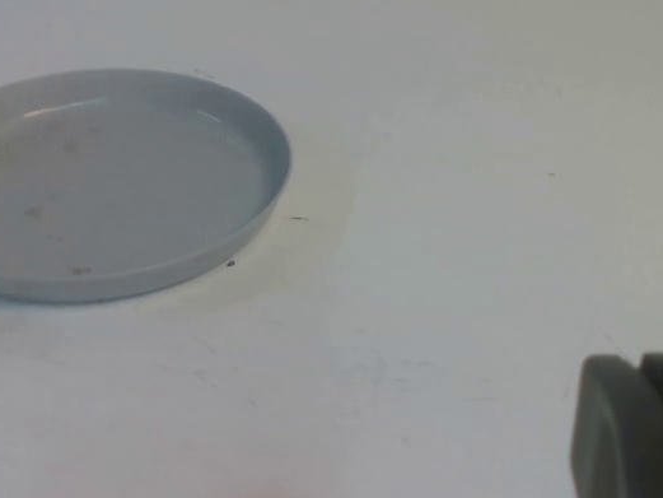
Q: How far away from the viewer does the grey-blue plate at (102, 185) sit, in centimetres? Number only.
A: 42.5
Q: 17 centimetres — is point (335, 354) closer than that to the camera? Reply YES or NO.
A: NO
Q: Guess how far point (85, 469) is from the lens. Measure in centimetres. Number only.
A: 28.6
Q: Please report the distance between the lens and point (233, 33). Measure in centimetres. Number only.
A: 59.6
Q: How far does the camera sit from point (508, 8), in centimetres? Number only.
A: 67.6
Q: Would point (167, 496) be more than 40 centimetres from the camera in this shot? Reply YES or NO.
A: NO
